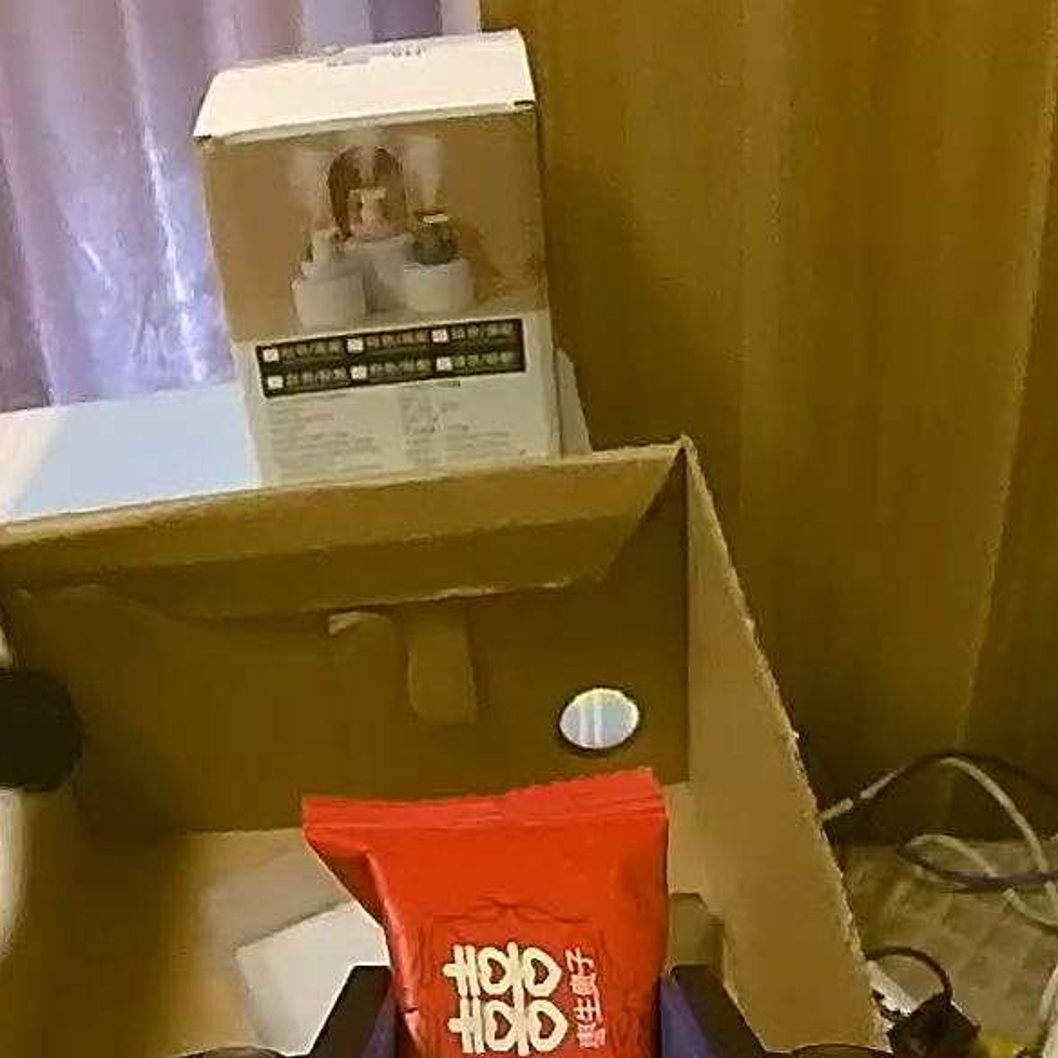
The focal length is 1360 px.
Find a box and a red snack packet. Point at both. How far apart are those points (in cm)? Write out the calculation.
Box: pixel (368, 185), depth: about 47.1 cm
Red snack packet: pixel (519, 912), depth: about 13.4 cm
Gap in the image plane: about 21.1 cm
Depth gap = 47.1 - 13.4 = 33.7 cm
Total distance = sqrt(gap in the image plane^2 + depth gap^2) = sqrt(21.1^2 + 33.7^2) = 39.8 cm
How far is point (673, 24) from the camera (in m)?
0.572
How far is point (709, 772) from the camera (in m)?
0.385
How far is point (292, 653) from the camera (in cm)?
38.5
